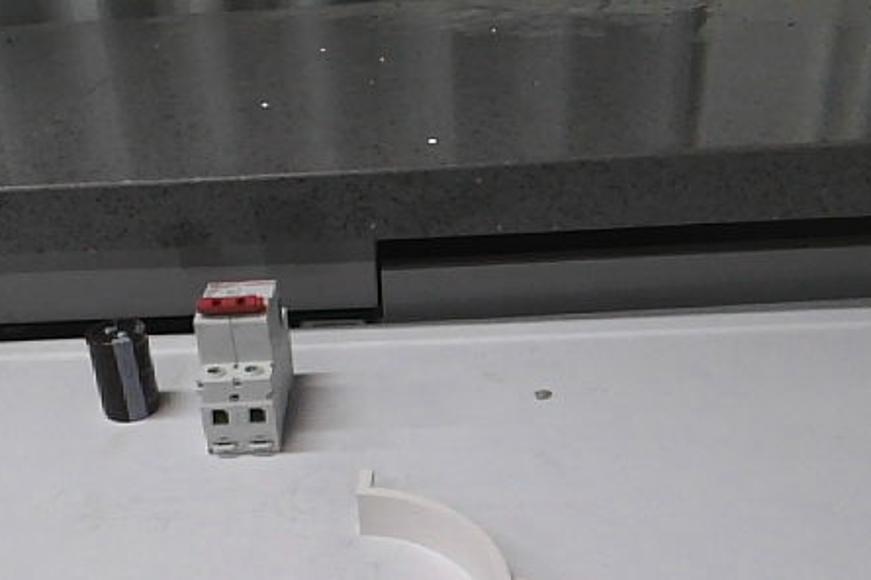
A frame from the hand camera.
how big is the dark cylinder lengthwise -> 0.051 m
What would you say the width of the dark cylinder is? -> 0.028 m
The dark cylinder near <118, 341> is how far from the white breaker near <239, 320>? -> 0.074 m
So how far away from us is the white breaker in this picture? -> 0.446 m
